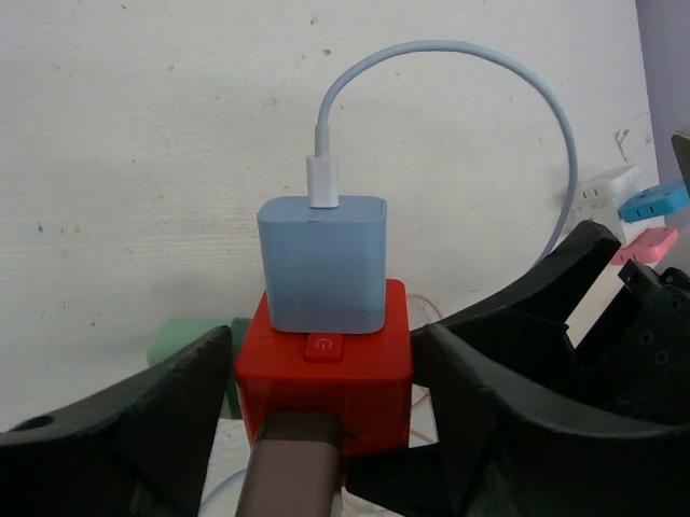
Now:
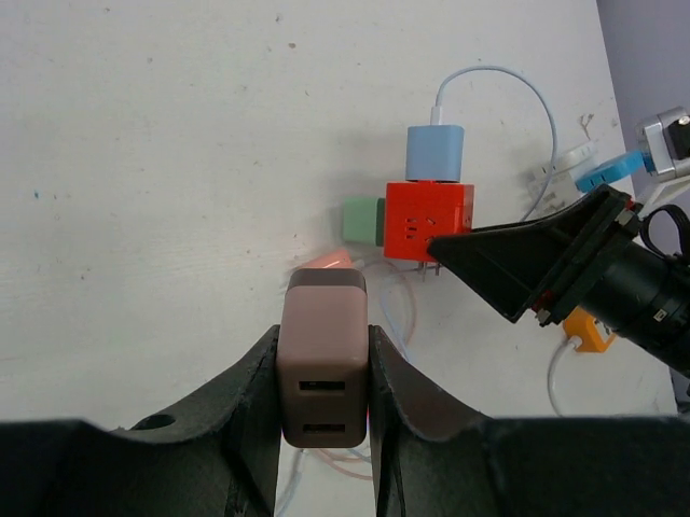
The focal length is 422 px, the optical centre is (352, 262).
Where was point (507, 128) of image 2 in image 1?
[544, 146]
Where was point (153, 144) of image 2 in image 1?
[174, 167]
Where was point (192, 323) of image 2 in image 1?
hidden
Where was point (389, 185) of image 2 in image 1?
moved
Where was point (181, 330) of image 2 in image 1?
hidden
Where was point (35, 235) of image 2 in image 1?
[38, 275]
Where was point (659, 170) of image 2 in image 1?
moved
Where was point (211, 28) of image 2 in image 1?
[240, 31]
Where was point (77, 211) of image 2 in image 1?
[87, 246]
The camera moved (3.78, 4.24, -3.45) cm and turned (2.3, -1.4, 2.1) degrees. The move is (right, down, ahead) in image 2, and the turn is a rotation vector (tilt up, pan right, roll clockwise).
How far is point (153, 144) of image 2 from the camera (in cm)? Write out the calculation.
Match in image 1: (174, 167)
Lens distortion: small
Without the rotation = (174, 167) rotated by (-2.3, 1.4, -2.1) degrees = (184, 192)
Parallax in y = 192 - 144 = 48 px
Pixels from centre = 192 - 262 = -70 px
Depth = (focal length · move down - pixels from centre · move ahead) / parallax = (422 · 4.24 - (-70) · (-3.45)) / 48 = (1789.28 - 241.5) / 48 = 1547.78 / 48 = 32.2 cm
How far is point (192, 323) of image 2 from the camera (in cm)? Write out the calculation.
Match in image 1: hidden, so can't triangulate
Depth ≈ 31.9 cm
